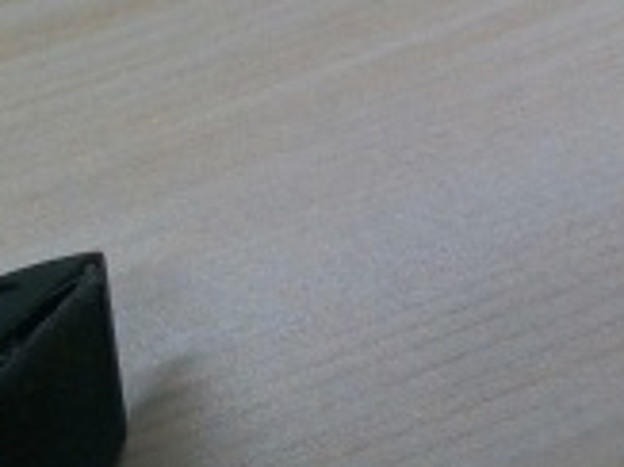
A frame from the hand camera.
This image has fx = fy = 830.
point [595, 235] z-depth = 10.3 cm
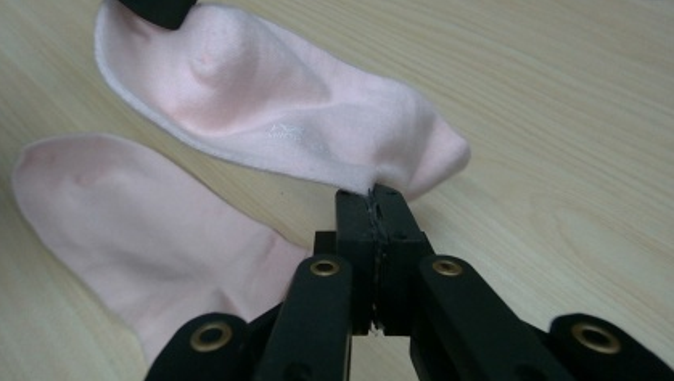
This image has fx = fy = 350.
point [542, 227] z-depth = 19.7 cm
